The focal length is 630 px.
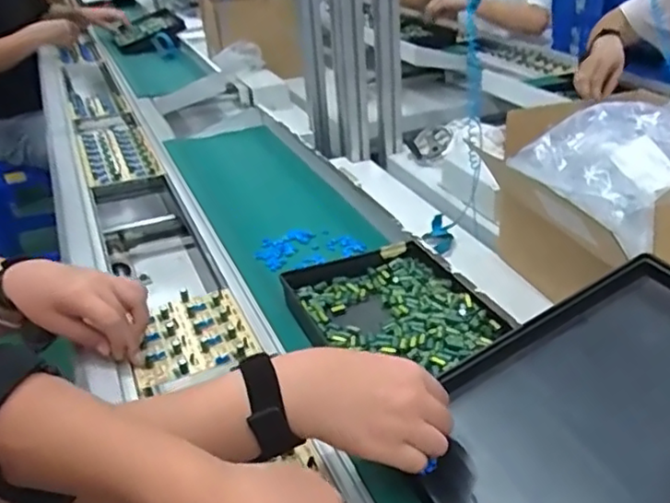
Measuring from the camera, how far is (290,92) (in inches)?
70.25

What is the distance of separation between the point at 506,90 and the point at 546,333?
3.100ft

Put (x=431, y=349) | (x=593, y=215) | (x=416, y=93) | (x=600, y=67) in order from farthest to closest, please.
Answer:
(x=416, y=93), (x=600, y=67), (x=593, y=215), (x=431, y=349)

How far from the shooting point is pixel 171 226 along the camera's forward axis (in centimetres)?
109.0

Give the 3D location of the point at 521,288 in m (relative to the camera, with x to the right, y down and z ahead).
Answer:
(0.270, 0.055, 0.883)

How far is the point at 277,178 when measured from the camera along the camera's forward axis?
4.212 ft

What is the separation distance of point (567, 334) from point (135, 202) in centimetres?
99.1

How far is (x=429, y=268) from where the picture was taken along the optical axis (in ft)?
2.23

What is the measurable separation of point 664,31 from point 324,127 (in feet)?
2.71

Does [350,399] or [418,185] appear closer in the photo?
[350,399]

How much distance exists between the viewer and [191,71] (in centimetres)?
194.2

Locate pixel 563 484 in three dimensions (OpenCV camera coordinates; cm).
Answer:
(16.3, 16.6, 42.1)

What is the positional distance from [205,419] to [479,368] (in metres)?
0.23

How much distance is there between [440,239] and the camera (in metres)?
1.02

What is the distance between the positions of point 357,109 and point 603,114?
3.150 ft

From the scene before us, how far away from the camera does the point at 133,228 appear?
1076 millimetres

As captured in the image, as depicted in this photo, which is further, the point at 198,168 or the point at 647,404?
the point at 198,168

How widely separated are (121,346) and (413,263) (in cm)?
31.2

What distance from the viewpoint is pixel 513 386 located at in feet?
1.62

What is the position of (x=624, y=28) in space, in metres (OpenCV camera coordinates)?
(0.665, -0.509, 1.427)

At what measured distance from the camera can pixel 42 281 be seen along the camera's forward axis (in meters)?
0.64

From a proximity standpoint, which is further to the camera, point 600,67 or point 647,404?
point 600,67

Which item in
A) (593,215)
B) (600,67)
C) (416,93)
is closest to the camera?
(593,215)
